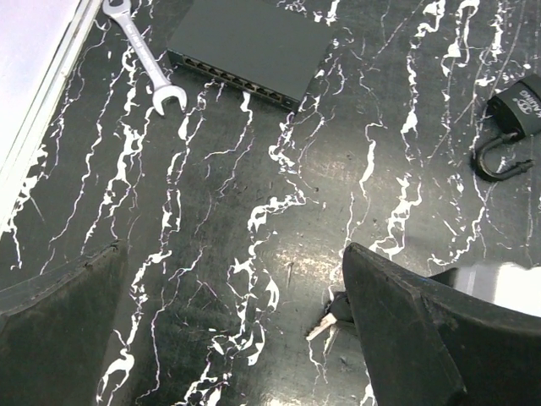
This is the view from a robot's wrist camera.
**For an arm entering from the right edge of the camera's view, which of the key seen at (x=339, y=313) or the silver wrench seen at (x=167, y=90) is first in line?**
the key

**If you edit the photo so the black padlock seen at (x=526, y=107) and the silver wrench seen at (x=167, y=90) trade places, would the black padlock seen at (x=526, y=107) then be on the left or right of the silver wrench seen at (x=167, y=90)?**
left

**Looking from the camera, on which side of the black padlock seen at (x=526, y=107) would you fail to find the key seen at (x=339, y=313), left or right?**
right

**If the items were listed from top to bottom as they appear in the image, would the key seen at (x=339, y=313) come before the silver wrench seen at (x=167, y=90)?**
no

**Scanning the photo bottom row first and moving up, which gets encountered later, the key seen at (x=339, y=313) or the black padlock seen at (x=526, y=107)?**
the black padlock

